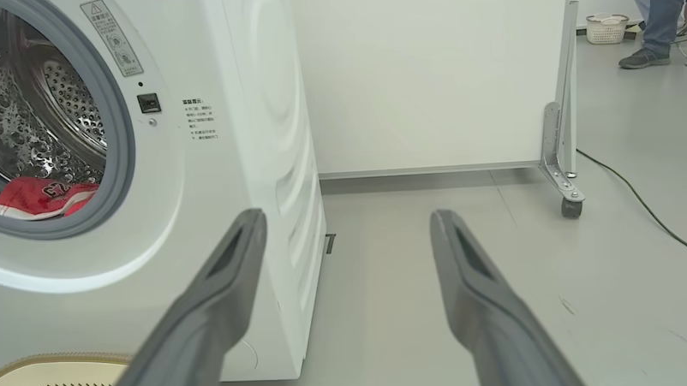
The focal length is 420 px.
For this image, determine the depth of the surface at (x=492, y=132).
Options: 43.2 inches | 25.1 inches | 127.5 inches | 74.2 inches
43.2 inches
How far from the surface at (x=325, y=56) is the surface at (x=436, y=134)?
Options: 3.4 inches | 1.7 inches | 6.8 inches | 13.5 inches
13.5 inches
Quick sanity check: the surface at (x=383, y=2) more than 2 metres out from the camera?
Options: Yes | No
No
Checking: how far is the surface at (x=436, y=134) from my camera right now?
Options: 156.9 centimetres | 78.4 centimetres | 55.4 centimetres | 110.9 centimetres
110.9 centimetres
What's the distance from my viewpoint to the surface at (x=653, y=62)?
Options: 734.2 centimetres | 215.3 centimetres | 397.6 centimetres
215.3 centimetres
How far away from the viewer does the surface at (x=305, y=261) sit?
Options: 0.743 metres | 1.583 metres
0.743 metres
